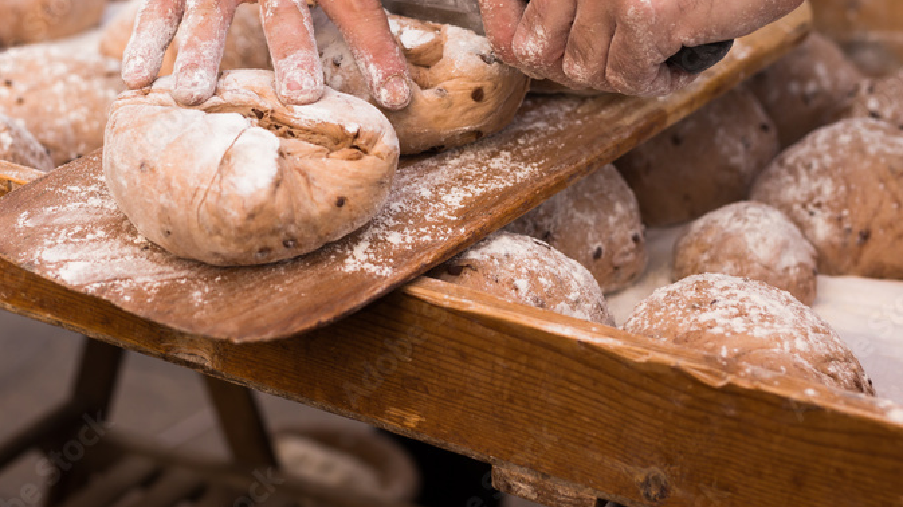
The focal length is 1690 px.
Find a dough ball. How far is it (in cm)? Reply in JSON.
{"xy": [247, 169], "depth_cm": 86.9}
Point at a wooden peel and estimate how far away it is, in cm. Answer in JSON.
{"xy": [373, 254], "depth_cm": 88.9}
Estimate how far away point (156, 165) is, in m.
0.874
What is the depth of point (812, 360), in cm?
87.4
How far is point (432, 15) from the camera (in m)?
1.032
